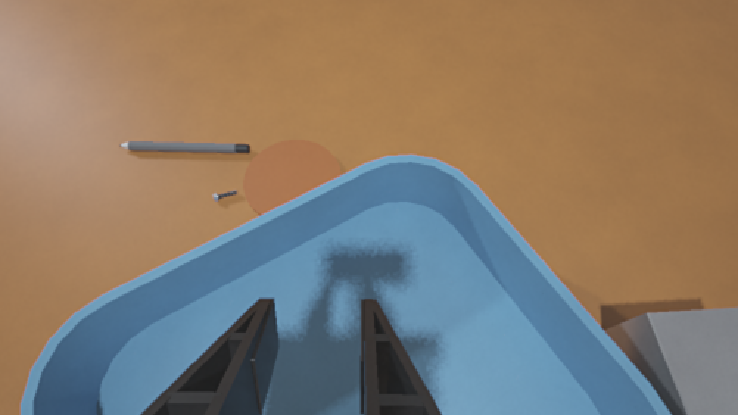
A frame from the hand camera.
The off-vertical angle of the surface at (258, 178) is 90 deg.
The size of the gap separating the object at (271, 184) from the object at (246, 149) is 0.3 in.
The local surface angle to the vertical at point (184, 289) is 0 deg.
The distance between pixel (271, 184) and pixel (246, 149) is 1.8 in.
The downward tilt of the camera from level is 61 deg.
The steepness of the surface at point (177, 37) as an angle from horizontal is 0 deg.
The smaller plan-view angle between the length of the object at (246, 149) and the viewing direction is 88 deg.
